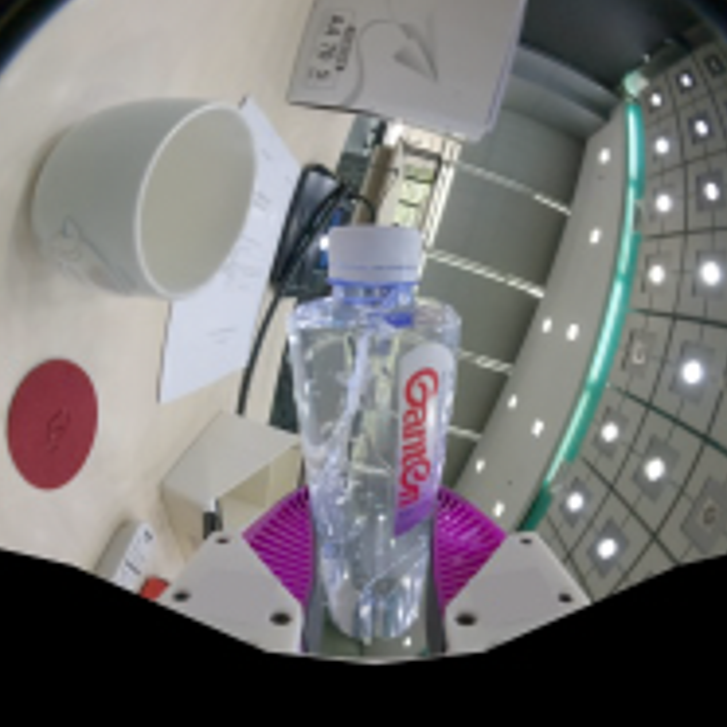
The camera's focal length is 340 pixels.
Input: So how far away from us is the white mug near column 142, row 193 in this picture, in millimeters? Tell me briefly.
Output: Looks like 77 mm.
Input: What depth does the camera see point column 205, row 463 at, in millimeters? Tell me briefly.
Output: That's 347 mm.
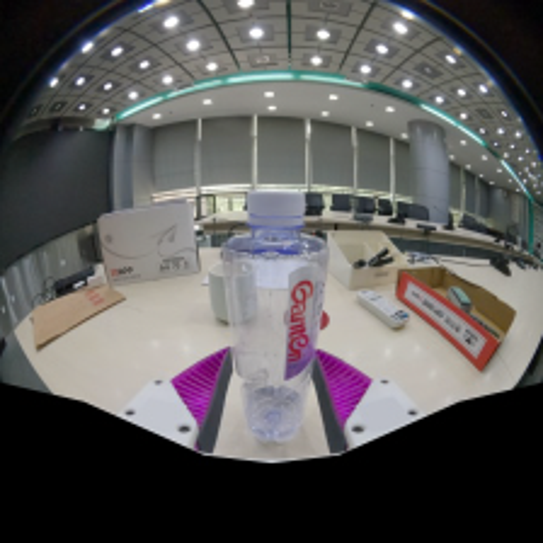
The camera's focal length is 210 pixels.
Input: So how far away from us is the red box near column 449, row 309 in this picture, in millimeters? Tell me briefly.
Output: Looks like 297 mm.
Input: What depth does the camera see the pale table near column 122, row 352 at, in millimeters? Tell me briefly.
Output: That's 279 mm.
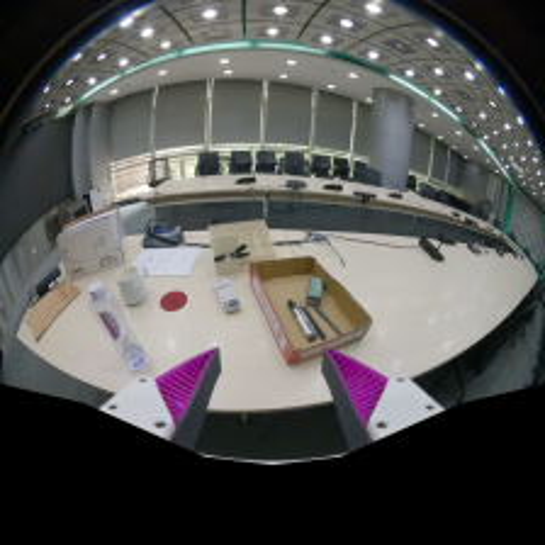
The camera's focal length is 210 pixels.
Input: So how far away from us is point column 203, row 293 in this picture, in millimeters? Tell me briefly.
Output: Looks like 642 mm.
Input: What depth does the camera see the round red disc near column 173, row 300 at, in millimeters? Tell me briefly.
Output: That's 600 mm.
